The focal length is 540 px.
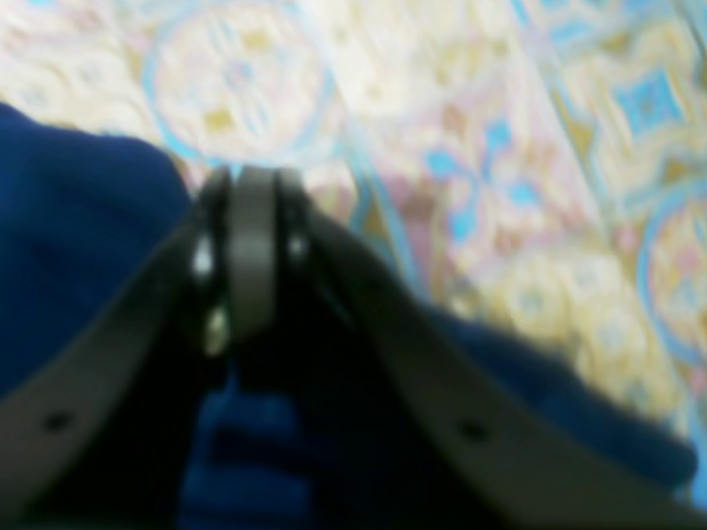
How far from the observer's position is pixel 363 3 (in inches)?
9.93

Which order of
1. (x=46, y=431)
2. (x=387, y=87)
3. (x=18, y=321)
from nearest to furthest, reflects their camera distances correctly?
(x=46, y=431) → (x=18, y=321) → (x=387, y=87)

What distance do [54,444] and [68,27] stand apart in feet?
0.78

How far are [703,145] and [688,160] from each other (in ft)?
0.04

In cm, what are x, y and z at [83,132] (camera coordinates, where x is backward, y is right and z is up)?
(-21.6, -11.9, 5.8)

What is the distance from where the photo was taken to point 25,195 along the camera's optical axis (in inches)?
7.97

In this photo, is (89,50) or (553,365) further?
(553,365)

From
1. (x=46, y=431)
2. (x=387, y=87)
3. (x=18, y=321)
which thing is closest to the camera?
(x=46, y=431)

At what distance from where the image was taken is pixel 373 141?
0.819ft

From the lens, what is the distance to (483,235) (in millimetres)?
258

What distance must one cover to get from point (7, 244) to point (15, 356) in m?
0.05

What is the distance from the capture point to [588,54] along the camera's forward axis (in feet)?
0.90

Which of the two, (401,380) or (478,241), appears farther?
(478,241)

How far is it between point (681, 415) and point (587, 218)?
0.10 m

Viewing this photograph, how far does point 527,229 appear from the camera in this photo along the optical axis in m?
0.26

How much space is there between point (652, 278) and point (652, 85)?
0.09 metres

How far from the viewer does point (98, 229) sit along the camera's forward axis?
0.21 meters

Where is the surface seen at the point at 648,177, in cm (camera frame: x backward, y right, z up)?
(-27.9, 13.7, 4.2)

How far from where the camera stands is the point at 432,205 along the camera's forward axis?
0.25m

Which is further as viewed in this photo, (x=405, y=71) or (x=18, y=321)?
(x=405, y=71)

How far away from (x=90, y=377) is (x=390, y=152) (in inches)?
8.14

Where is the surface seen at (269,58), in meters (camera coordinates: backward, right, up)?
(-0.241, -0.039, 0.096)

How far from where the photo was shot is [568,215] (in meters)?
0.27
